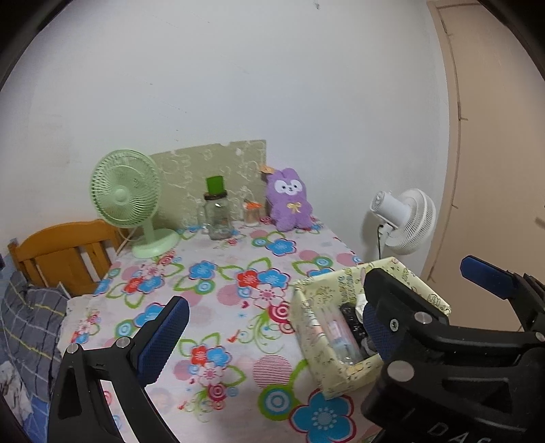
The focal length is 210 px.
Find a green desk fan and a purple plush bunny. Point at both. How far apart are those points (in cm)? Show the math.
Green desk fan: at (125, 180), depth ≈ 39.6 cm
Purple plush bunny: at (286, 191), depth ≈ 64.7 cm
Offset in the image plane ≈ 39.4 cm
Depth offset = 64.7 − 39.6 = 25.1 cm
Distance = √(offset in the image plane² + depth offset²) = √(39.4² + 25.1²) = 46.7 cm
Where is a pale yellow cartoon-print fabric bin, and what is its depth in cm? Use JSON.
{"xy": [339, 286], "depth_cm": 30.7}
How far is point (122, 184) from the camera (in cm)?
39.5
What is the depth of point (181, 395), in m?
0.210
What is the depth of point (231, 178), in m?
0.688
